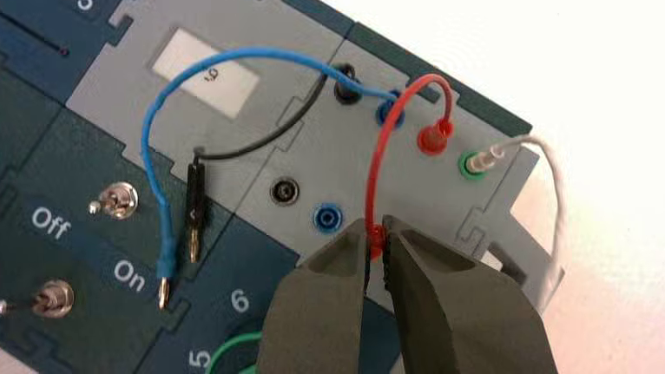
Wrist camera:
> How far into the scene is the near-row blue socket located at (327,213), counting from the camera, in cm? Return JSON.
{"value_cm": 17.3}
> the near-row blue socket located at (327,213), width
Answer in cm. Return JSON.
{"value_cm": 1.4}
